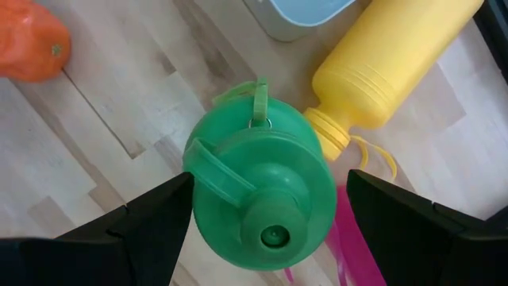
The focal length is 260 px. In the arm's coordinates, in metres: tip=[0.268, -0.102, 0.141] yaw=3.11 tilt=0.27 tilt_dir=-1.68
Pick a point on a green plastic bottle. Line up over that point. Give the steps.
Green plastic bottle: pixel (265, 197)
Where the gripper would land: (278, 185)
Gap right in the picture ≈ -0.007 m
Gap up in the picture ≈ 0.004 m
Picture right, in the arm's axes = (cos(yaw), sin(yaw)) = (cos(3.11), sin(3.11)) = (-1.000, 0.032)
Picture up, in the arm's axes = (-sin(yaw), cos(yaw)) = (-0.032, -1.000)
Move = gap right × picture right + gap up × picture up = -0.007 × (-1.000, 0.032) + 0.004 × (-0.032, -1.000) = (0.007, -0.004) m
Goal = tip + move = (0.268, -0.102) + (0.007, -0.004) = (0.275, -0.106) m
Distance to move = √(0.007² + (-0.004)²) = 0.008 m
Lined up before moving (within 0.02 m)? 0.008 < 0.02, so yes
